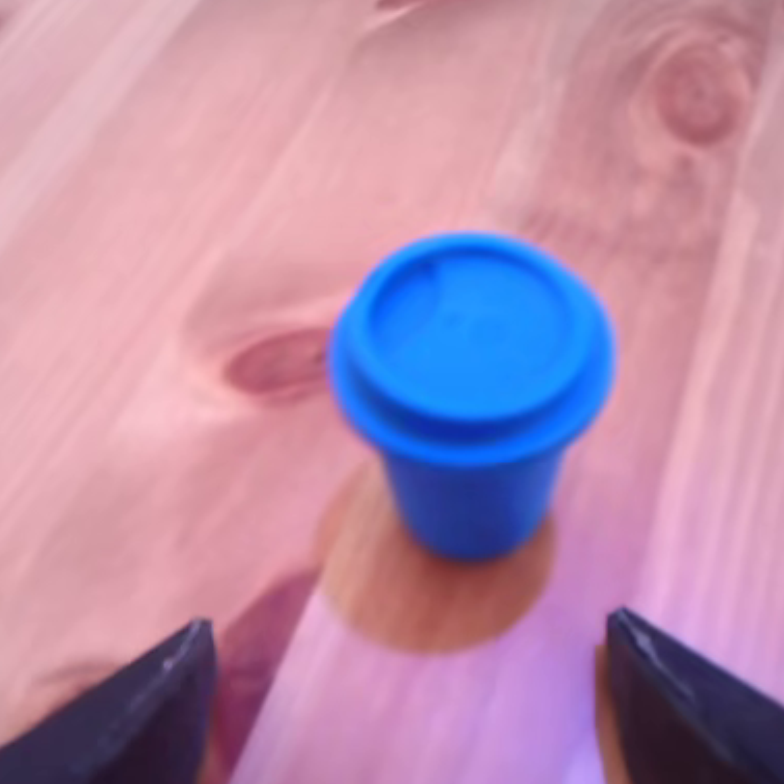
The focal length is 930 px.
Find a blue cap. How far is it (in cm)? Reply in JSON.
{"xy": [471, 347], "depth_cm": 11.8}
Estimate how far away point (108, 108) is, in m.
0.220
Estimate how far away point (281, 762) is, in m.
0.131
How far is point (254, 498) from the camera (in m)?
0.156
